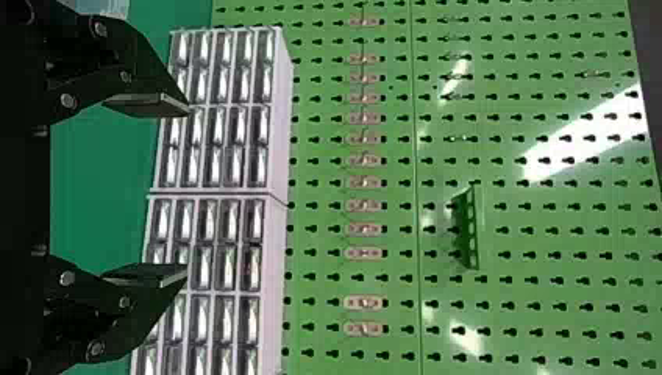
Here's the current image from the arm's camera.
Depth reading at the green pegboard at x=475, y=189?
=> Around 63.9cm
